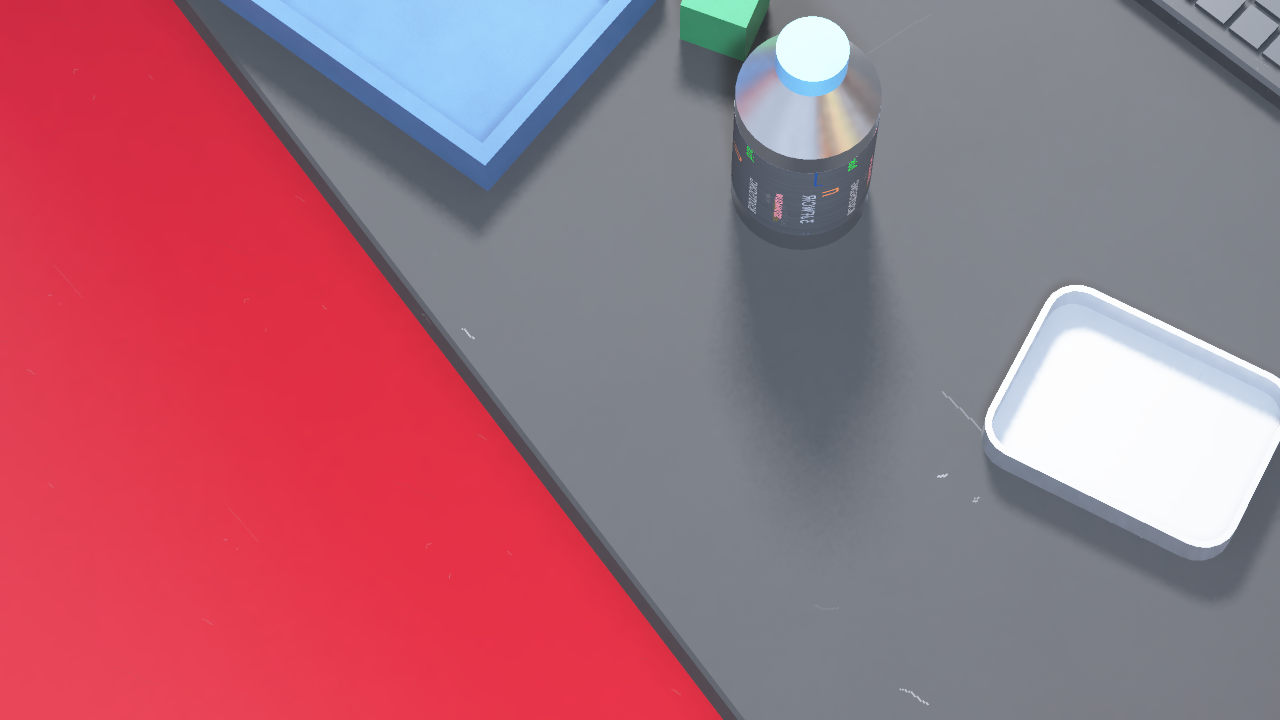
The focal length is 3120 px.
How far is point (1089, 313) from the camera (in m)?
1.36
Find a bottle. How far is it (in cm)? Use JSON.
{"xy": [804, 135], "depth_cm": 128.5}
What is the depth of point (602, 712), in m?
2.22
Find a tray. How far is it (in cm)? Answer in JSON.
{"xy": [1135, 422], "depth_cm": 133.8}
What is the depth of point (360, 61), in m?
1.38
